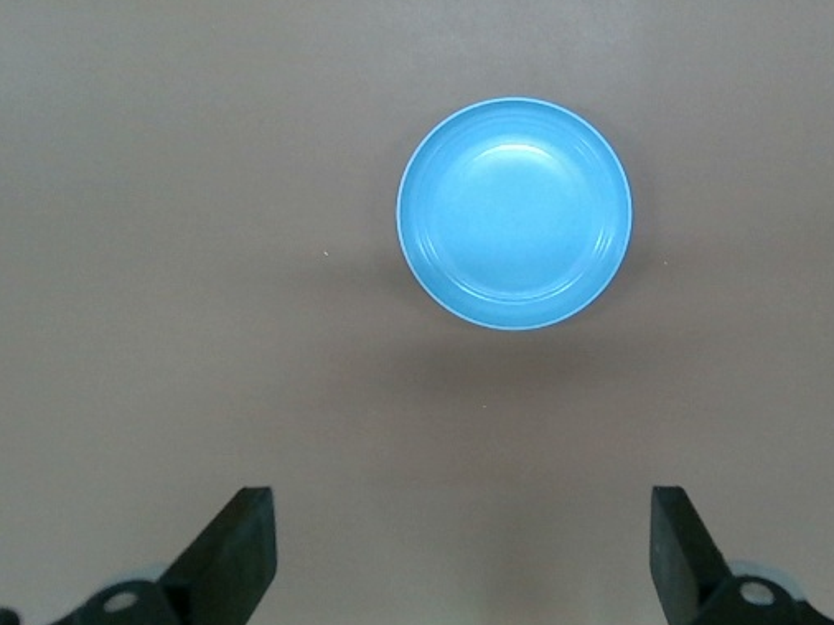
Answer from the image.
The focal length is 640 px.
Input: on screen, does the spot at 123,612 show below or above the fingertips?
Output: below
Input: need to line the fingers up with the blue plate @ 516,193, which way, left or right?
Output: right
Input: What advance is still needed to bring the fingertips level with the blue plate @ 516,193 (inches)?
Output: 15.6
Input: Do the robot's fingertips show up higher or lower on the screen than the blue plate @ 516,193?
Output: lower
